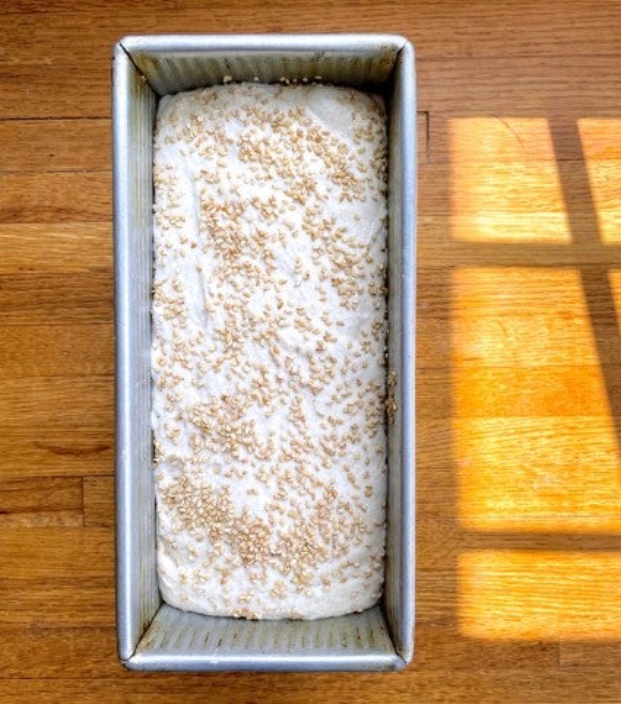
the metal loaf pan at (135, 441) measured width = 12.1 cm.
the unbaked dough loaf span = 22.5 cm.
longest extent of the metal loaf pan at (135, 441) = 26.0 cm.
